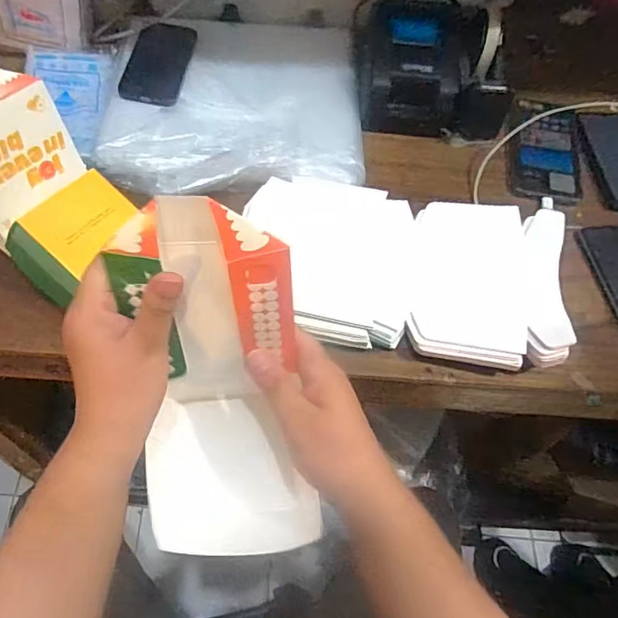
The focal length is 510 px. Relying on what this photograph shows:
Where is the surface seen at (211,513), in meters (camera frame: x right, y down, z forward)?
(-0.069, 0.143, 0.341)

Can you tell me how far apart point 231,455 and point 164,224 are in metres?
0.19

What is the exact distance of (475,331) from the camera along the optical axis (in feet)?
1.62

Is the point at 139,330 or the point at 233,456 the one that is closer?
the point at 139,330

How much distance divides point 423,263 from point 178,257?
327 millimetres

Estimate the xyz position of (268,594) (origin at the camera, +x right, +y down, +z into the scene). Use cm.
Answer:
(-8.8, 59.5, 102.7)

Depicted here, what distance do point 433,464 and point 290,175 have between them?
0.59 m

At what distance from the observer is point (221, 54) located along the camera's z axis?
0.67 metres

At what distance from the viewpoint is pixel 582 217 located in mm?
610

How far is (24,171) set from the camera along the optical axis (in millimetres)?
429

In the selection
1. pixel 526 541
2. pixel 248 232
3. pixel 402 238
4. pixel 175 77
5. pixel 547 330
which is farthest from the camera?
pixel 526 541

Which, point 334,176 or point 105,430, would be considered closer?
point 105,430

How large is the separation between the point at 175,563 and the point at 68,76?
901 mm

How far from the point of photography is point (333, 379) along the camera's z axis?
31.7 cm

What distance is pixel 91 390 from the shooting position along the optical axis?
0.28 metres

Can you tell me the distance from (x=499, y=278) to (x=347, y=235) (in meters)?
0.15

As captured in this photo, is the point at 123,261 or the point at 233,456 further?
the point at 233,456

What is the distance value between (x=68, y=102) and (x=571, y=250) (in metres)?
0.59

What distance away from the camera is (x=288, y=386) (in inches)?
12.57

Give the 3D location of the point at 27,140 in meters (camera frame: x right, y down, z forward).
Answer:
(-0.247, -0.147, 0.421)

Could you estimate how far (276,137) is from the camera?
1.935ft

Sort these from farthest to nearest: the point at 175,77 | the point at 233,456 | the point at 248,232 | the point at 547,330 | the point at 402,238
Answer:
the point at 175,77 > the point at 402,238 > the point at 547,330 > the point at 233,456 > the point at 248,232

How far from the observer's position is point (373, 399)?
0.89 m
